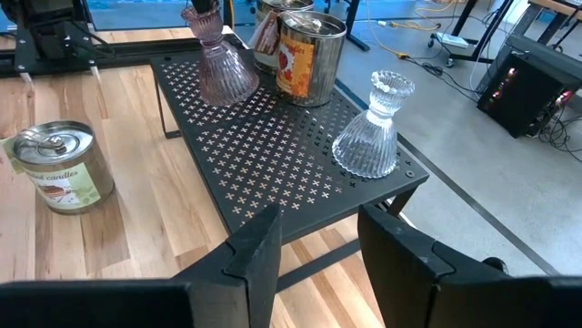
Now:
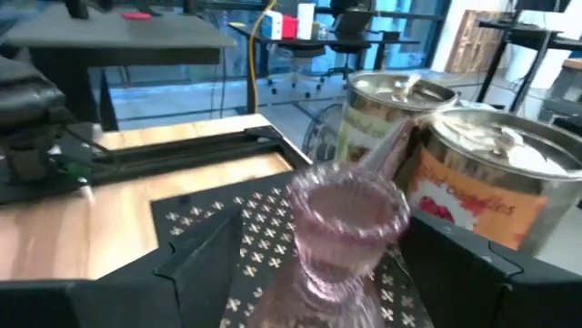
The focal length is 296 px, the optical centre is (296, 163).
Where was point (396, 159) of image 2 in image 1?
[271, 34]
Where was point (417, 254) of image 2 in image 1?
on the gripper
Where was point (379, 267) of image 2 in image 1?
[265, 90]
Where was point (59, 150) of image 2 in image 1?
[70, 38]
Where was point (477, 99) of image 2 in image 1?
[453, 32]
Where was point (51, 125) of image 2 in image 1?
[64, 18]
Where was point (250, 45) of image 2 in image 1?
out of view
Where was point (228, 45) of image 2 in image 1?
out of view
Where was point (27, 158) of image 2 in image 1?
[50, 42]
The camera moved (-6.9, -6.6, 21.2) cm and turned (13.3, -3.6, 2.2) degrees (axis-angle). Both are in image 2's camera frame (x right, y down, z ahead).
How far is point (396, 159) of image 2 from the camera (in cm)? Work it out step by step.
Match in image 1: (271, 34)
Lens distortion: small
Without the rotation = (271, 34) rotated by (-13.3, 3.6, -2.2) degrees = (287, 110)
Shift in x = 287 - 396 = -109 px
Pixels from centre = 287 - 296 = -9 px
Depth = (focal length * move right - pixels from centre * move ahead) / shift = (296 * (-6.9) - (-9) * 21.2) / (-109) = (-2042.4 - (-190.8)) / (-109) = -1851.6 / (-109) = 17.0 cm
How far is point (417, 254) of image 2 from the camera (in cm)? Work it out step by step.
Match in image 1: it moves with the camera, so can't triangulate
Depth ~ 9.0 cm
